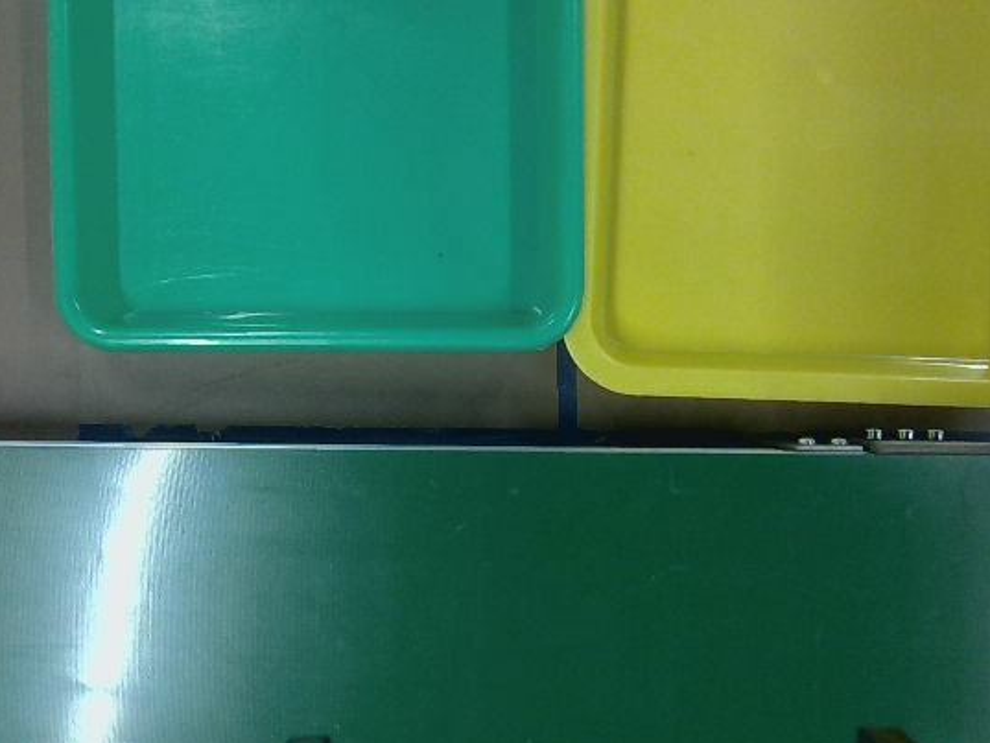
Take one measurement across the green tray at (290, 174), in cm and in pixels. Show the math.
True span ≈ 24.6 cm
Edge pixels: (54, 175), (581, 175)
Span in the image = 581 − 54 = 527 px
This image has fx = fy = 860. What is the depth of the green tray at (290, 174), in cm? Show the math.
Distance from the camera = focal length × true span ÷ span in the image = 860 × 24.6 ÷ 527 = 40.1 cm
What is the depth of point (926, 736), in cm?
38.6
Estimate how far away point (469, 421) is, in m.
0.439
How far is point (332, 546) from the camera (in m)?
0.372
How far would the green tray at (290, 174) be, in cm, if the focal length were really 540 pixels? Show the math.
Distance from the camera = focal length × true span ÷ span in the image = 540 × 24.6 ÷ 527 = 25.2 cm
